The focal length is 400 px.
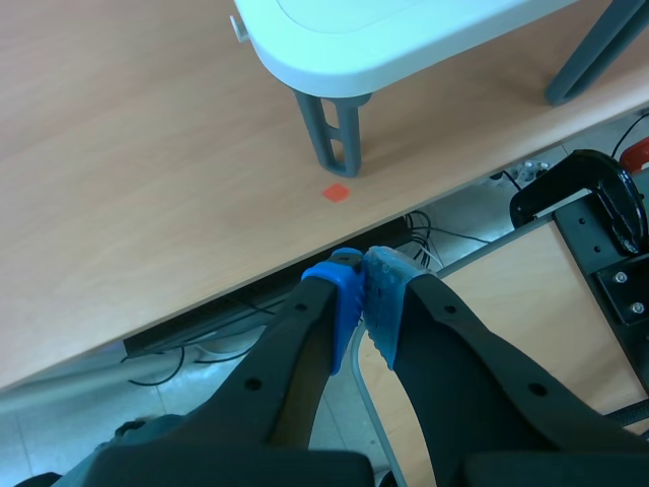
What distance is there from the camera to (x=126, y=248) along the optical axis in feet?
1.543

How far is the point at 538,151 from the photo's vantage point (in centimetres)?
42.8

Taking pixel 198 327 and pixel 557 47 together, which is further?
pixel 198 327

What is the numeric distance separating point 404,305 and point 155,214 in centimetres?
43.2

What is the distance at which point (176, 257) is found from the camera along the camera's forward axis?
46.2 centimetres

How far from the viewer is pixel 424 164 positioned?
43.7 centimetres

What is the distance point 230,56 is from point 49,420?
147.8 centimetres

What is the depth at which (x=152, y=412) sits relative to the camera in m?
1.339

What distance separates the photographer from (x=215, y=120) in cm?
47.7

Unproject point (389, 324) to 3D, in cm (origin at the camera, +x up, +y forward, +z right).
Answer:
(-2.1, 11.6, 1.8)

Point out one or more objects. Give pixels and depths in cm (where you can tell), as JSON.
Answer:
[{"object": "table leg", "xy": [335, 137]}, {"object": "black clamp", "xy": [588, 198], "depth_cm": 39.4}]

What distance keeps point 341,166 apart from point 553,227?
22.6 centimetres

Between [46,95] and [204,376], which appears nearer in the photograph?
[46,95]

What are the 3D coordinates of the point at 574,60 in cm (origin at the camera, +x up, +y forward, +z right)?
(17.3, 35.6, 22.2)

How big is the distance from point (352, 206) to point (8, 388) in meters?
0.461

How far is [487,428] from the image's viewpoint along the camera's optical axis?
0.238ft

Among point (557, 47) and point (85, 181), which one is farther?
point (85, 181)

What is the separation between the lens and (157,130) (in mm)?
485
